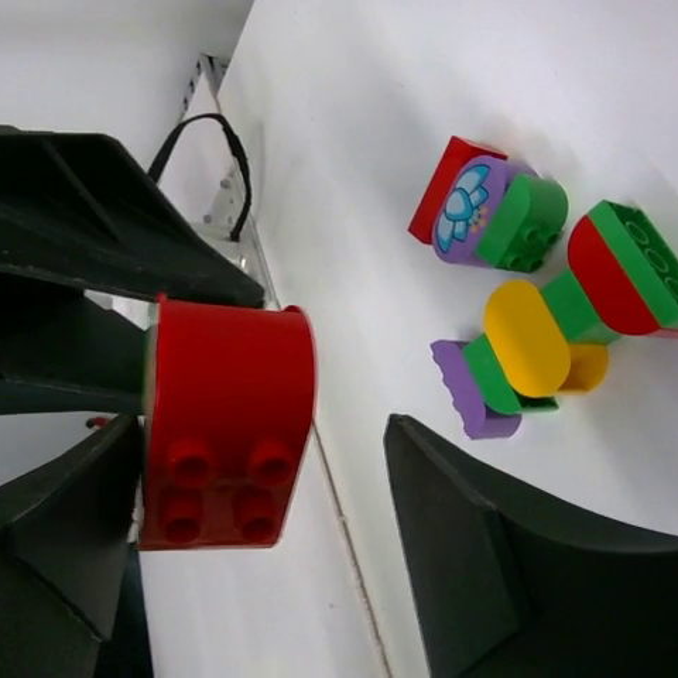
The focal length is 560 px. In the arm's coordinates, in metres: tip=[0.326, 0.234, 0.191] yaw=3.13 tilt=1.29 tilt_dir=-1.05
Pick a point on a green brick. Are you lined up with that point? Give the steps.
Green brick: at (668, 290)
Going straight down, the gripper lands at: (659, 418)
Error right in the image ≈ 0.021 m
Error up in the image ≈ 0.052 m
Image right, in the arm's axes = (cos(yaw), sin(yaw)) = (cos(3.13), sin(3.13)) = (-1.000, 0.012)
Image up, in the arm's axes = (-sin(yaw), cos(yaw)) = (-0.012, -1.000)
Move = error right · image right + error up · image up = 0.021 · (-1.000, 0.012) + 0.052 · (-0.012, -1.000) = (-0.022, -0.052) m
New position = tip + move = (0.326, 0.234) + (-0.022, -0.052) = (0.304, 0.182) m
Distance to move = √((-0.022)² + (-0.052)²) = 0.056 m
Lined up (within 0.02 m)? 0.056 ≥ 0.02, so no
